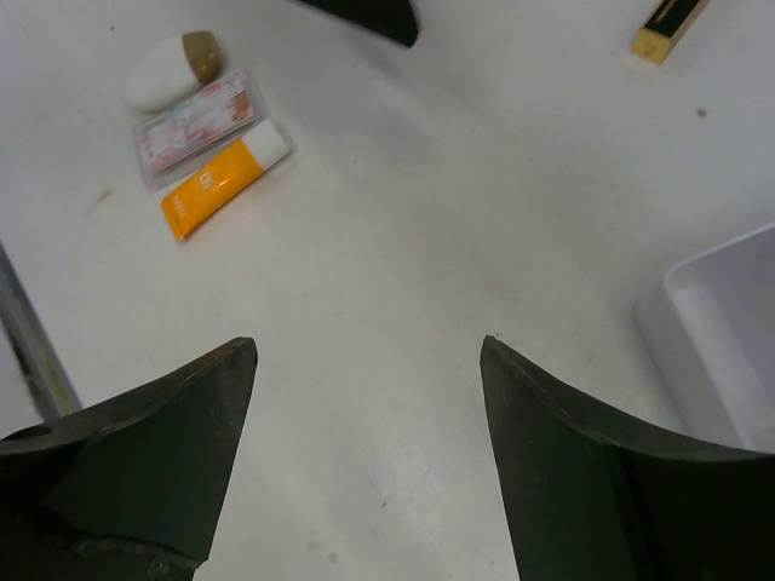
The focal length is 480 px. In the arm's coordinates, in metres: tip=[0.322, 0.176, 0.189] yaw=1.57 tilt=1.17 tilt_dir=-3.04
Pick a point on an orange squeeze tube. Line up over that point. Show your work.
Orange squeeze tube: at (225, 179)
Going straight down, the gripper lands at: (439, 392)
Gap right in the image: about -0.163 m
Gap up in the image: about 0.164 m
Image right, in the arm's axes = (cos(yaw), sin(yaw)) = (cos(1.57), sin(1.57)) = (0.001, 1.000)
Image up, in the arm's axes = (-sin(yaw), cos(yaw)) = (-1.000, 0.001)
Move = gap right * image right + gap up * image up = -0.163 * (0.001, 1.000) + 0.164 * (-1.000, 0.001) = (-0.164, -0.163) m
Target = tip + move = (0.322, 0.176) + (-0.164, -0.163) = (0.158, 0.013) m
Length of the move = sqrt((-0.164)^2 + (-0.163)^2) = 0.231 m
Already lined up (within 0.02 m)? 0.231 >= 0.02, so no
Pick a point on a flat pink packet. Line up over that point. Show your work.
Flat pink packet: at (195, 122)
Going straight down, the gripper lands at: (439, 392)
Gap right in the image: about -0.199 m
Gap up in the image: about 0.223 m
Image right, in the arm's axes = (cos(yaw), sin(yaw)) = (cos(1.57), sin(1.57)) = (0.001, 1.000)
Image up, in the arm's axes = (-sin(yaw), cos(yaw)) = (-1.000, 0.001)
Move = gap right * image right + gap up * image up = -0.199 * (0.001, 1.000) + 0.223 * (-1.000, 0.001) = (-0.223, -0.199) m
Target = tip + move = (0.322, 0.176) + (-0.223, -0.199) = (0.099, -0.023) m
Length of the move = sqrt((-0.223)^2 + (-0.199)^2) = 0.299 m
Already lined up (within 0.02 m)? 0.299 >= 0.02, so no
